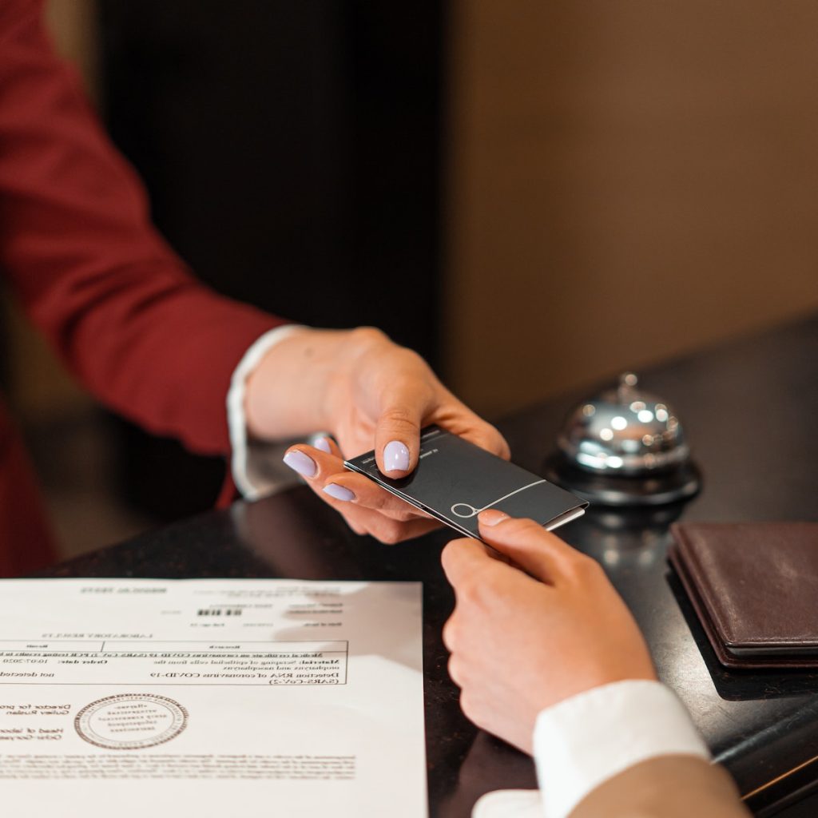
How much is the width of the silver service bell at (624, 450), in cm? 7.3 centimeters.
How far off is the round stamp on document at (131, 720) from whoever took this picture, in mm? 611 millimeters.
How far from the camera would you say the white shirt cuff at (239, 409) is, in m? 0.863 meters.
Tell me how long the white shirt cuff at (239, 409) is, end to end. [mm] 89 millimeters.
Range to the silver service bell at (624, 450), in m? 0.783 meters.
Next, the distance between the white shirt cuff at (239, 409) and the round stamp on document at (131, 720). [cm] 28.1 centimeters.
